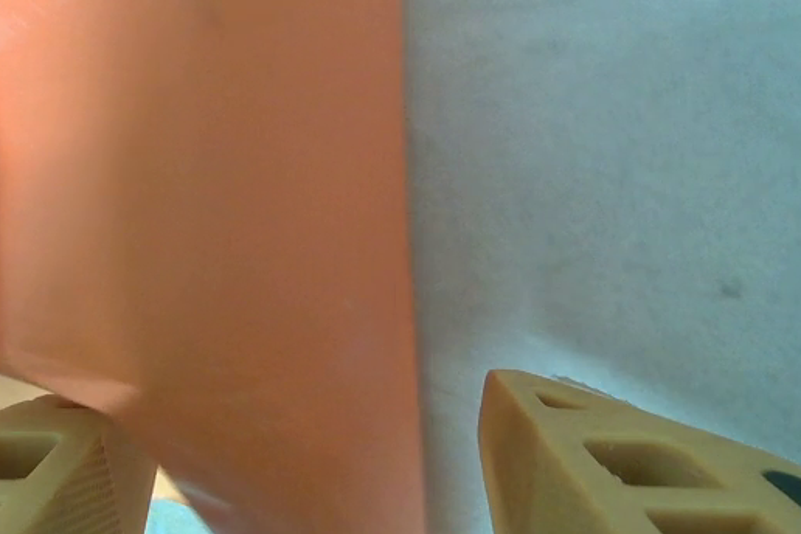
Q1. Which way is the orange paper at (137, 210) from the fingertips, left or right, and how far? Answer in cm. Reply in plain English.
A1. I'd say 2.8 centimeters left.

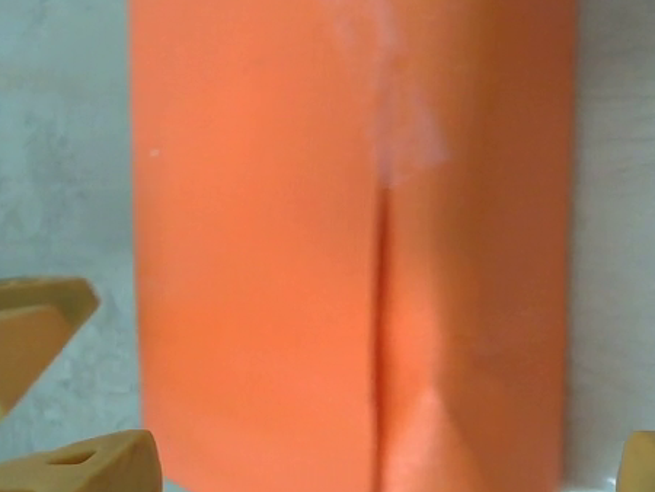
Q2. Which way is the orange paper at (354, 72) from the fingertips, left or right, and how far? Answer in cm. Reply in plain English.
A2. I'd say 0.9 centimeters left.

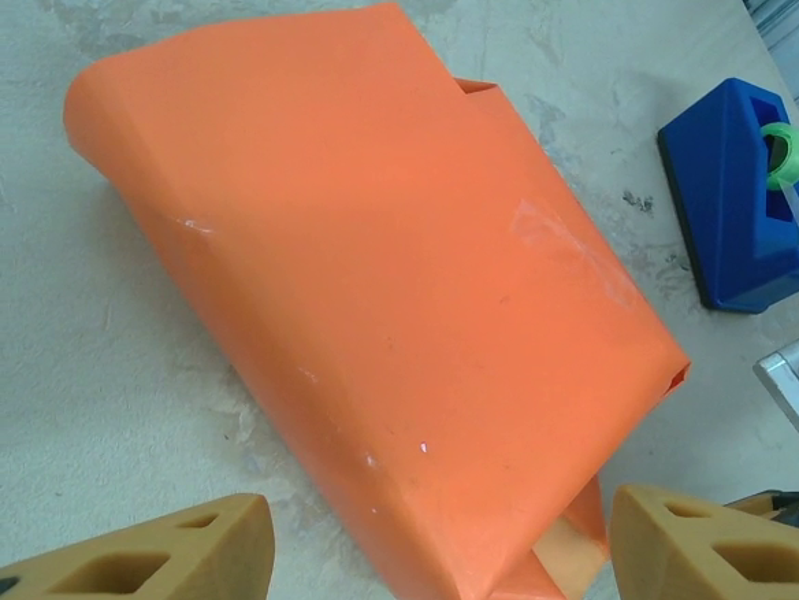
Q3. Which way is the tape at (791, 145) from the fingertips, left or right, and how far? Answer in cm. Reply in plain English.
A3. I'd say 23.5 centimeters right.

